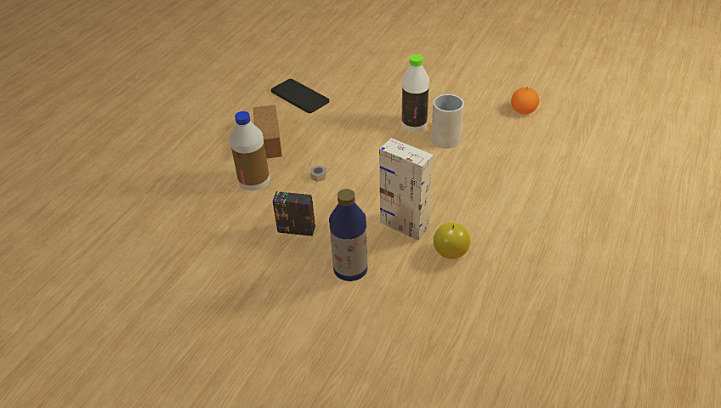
Query: Relative to the camera, is the phone at (300, 95) farther off than the box at (294, 213)?
Result: Yes.
Query: Relative to the camera, is the nut at (318, 173) farther off than the spot at (48, 8)?
Result: No.
Query: Relative to the camera, is the spot at (197, 237) farther off than the spot at (481, 1)?
Result: No.
Query: Relative to the camera, is the spot at (241, 45) farther off than the spot at (355, 279)?
Result: Yes.
Query: Relative to the camera, is the spot at (248, 268) farther off than the spot at (463, 77)?
Result: No.
